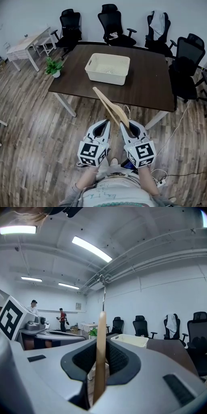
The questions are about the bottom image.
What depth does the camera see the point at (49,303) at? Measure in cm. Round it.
~339cm
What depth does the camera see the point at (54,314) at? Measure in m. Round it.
~3.67m
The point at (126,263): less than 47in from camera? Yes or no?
no
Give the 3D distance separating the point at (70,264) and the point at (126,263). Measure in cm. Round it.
~256cm
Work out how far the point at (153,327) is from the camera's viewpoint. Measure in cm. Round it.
~164cm
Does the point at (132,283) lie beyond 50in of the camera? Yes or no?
yes
